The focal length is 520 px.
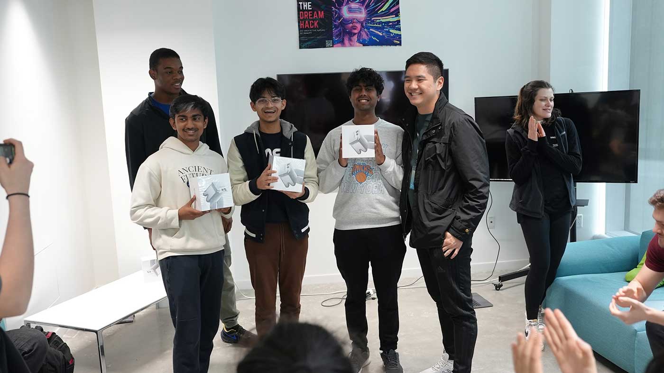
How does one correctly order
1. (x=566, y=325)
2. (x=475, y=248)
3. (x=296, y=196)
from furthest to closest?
1. (x=475, y=248)
2. (x=296, y=196)
3. (x=566, y=325)

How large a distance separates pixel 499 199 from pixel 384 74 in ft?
4.95

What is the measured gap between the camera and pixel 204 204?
7.61 feet

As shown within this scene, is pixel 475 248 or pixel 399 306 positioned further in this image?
pixel 475 248

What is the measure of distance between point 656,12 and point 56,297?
4791 mm

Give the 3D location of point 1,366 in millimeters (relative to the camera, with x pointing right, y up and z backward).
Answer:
(-797, -434, -1252)

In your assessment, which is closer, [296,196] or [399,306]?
[296,196]

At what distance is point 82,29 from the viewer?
4062 millimetres

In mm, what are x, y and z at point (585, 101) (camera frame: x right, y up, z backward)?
(1867, 627, -3820)

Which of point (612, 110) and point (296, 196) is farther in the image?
point (612, 110)

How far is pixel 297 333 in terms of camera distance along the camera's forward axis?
874 millimetres

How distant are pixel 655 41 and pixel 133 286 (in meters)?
4.24

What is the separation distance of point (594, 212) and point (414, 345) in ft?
7.51

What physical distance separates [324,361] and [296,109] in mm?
3448

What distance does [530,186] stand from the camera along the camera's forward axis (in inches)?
119

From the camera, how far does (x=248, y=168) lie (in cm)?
275

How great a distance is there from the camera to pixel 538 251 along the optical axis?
3.03 meters

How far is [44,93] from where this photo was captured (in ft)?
11.5

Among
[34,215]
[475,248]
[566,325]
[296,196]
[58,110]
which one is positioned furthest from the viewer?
[475,248]

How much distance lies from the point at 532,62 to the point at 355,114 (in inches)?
94.5

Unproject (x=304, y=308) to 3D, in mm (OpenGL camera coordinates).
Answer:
(-203, -910, -3867)

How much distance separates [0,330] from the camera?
127cm

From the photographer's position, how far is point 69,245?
148 inches
